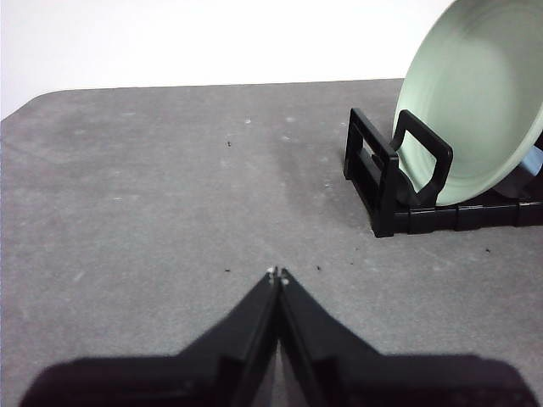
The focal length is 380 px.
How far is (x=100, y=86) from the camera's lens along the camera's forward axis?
722 mm

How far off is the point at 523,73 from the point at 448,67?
99 mm

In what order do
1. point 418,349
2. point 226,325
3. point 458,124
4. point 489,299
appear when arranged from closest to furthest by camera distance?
1. point 226,325
2. point 418,349
3. point 489,299
4. point 458,124

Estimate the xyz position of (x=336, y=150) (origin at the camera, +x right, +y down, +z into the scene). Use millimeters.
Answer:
(75, -69, 492)

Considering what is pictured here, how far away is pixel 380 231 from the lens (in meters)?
0.34

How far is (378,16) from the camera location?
0.70m

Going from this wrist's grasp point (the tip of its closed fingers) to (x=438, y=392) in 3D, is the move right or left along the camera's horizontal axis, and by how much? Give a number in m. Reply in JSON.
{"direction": "right", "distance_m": 0.021}

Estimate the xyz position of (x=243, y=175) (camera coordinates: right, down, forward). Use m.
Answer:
(-0.039, -0.032, 0.437)

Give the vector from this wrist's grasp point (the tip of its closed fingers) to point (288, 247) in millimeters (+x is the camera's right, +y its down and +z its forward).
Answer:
(9, 10, 198)

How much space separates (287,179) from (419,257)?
0.17 meters

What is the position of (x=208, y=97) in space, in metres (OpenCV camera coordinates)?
(-0.121, -0.185, 0.670)

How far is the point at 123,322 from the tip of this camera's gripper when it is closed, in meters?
0.18

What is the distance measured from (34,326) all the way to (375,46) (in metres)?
0.70

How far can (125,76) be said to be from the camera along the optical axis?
2.358ft

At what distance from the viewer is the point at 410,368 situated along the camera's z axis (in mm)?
54

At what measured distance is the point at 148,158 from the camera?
47.7 centimetres

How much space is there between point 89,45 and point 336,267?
62.9 cm

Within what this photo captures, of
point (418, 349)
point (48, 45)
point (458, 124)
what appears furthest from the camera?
point (48, 45)

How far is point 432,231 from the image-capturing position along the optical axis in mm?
345

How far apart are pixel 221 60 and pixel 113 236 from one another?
485 mm

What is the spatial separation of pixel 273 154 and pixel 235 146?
56 millimetres

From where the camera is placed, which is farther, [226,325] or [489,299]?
[489,299]

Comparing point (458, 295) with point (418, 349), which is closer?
point (418, 349)

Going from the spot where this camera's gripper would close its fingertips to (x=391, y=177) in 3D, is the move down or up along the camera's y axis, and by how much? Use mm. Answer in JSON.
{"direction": "up", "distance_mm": 48}

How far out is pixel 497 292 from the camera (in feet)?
0.93

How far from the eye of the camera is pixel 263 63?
73.4 cm

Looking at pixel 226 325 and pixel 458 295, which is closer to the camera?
pixel 226 325
